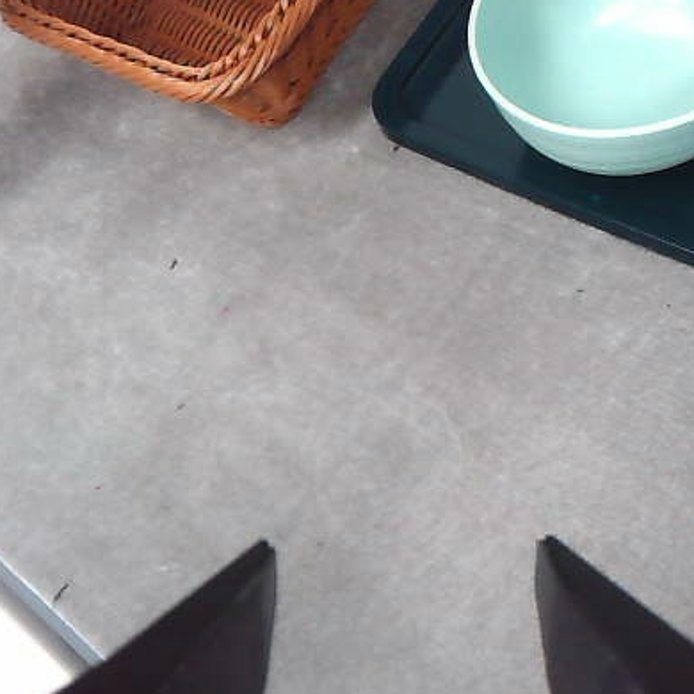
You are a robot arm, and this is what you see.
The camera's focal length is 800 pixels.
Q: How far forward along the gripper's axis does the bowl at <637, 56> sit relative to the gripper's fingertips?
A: 26.8 cm
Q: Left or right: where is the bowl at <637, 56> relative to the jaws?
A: right
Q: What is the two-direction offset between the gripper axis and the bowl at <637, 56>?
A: right: 10.1 cm; up: 7.4 cm
